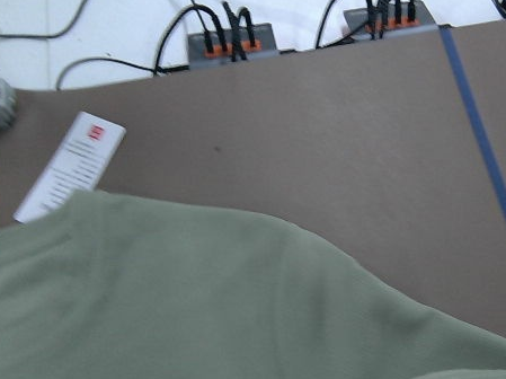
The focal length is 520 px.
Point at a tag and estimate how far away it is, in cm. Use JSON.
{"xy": [79, 162], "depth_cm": 41.2}
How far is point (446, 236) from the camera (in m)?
0.398
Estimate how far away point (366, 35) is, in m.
0.551
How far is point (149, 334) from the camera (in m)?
0.364
